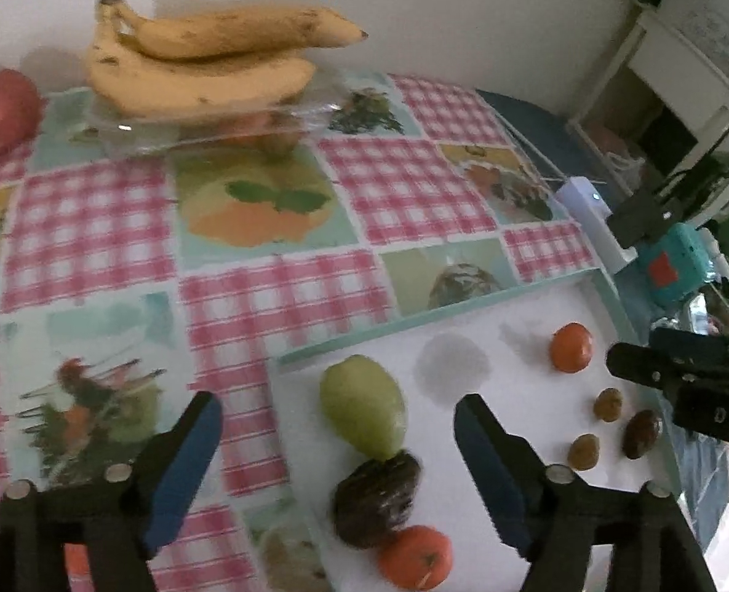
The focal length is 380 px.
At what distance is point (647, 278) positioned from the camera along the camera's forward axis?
38.7 cm

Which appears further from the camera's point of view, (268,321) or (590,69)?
(590,69)

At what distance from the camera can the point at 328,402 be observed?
0.175 m

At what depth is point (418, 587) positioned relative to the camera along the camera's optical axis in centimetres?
13.8

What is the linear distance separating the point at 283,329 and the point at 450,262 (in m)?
0.130

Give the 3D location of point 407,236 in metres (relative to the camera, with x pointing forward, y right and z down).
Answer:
(0.266, 0.031, -0.042)

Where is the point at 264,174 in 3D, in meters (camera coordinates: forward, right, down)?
(0.260, -0.072, -0.089)

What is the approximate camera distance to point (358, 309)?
229 millimetres

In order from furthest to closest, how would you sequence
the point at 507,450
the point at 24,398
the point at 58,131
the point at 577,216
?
the point at 577,216, the point at 58,131, the point at 24,398, the point at 507,450

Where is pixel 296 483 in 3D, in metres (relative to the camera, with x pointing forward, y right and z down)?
(0.173, -0.033, 0.095)

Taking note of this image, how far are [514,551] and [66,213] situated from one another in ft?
1.212

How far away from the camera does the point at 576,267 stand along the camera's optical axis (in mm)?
324

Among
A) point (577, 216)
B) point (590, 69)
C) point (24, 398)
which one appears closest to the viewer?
point (24, 398)

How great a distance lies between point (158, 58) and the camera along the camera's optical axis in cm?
19.9

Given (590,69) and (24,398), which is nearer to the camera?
(24,398)

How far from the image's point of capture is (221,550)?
0.478ft

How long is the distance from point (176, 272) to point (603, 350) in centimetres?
34.5

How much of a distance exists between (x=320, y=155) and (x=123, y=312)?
0.634 feet

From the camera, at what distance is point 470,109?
0.413 metres

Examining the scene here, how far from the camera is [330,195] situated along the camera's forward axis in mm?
265

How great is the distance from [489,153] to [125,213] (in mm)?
358

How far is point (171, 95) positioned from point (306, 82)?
0.343 ft

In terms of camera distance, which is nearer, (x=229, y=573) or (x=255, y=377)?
(x=229, y=573)
